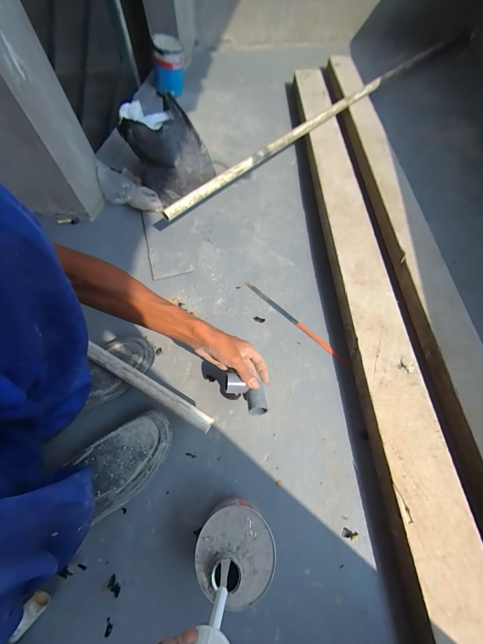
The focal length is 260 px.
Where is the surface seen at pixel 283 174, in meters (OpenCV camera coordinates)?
(0.128, -0.454, 0.805)

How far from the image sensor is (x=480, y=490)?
0.401 meters

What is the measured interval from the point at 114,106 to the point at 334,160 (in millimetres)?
1036

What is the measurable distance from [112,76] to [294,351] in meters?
1.333

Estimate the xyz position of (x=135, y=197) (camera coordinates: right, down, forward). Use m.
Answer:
(-0.268, -0.316, 0.661)

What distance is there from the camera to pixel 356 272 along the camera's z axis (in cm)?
56.6

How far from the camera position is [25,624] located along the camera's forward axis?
0.338 metres

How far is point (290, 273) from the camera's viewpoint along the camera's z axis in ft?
2.118

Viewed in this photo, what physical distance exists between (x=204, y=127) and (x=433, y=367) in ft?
3.213

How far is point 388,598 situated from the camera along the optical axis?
37.2 centimetres

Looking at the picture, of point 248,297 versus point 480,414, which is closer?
point 480,414

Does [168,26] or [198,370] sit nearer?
[198,370]

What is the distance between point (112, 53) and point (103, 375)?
49.50 inches

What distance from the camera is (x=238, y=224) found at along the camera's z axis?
709mm

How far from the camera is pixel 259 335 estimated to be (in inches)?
22.23

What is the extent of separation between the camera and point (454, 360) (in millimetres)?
483

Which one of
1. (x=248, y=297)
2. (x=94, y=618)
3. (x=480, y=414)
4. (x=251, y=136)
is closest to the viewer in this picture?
(x=94, y=618)

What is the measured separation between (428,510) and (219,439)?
33.0cm

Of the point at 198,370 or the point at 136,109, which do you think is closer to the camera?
the point at 198,370

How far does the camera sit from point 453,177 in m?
0.864

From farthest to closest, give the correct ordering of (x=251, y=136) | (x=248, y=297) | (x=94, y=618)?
(x=251, y=136), (x=248, y=297), (x=94, y=618)

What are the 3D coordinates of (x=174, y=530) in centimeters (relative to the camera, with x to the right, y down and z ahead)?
(-10.5, 32.6, 40.9)

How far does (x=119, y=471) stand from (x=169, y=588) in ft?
0.579
